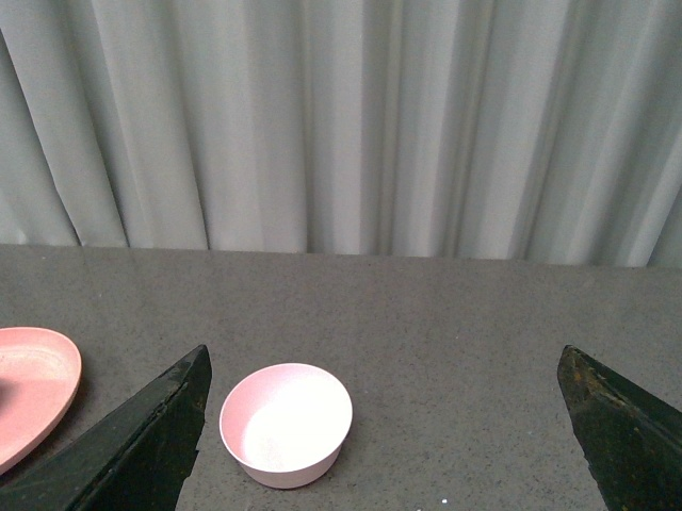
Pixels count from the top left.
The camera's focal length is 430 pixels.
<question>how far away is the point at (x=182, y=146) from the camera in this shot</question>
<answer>65.1 cm</answer>
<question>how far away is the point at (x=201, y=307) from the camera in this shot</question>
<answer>61.0 cm</answer>
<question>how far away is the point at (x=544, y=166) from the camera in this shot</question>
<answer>67.9 cm</answer>
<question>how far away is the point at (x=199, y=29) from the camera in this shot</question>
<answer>57.3 cm</answer>
